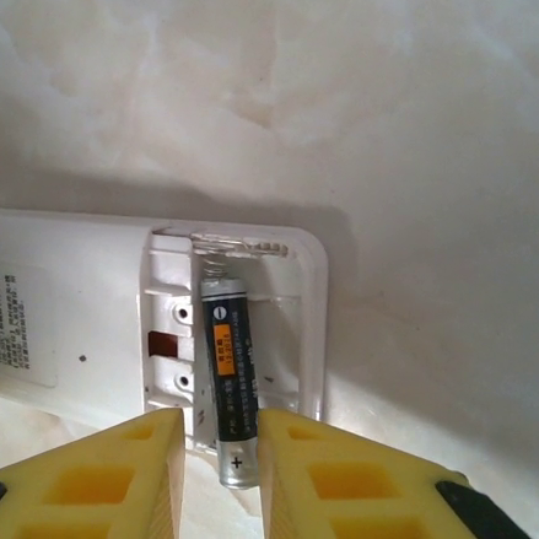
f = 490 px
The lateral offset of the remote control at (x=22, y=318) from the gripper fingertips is 5.0 centimeters to the left.
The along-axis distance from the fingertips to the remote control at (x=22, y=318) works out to 3.4 centimeters.
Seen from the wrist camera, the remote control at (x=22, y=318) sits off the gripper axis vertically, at 0.3 centimeters up.
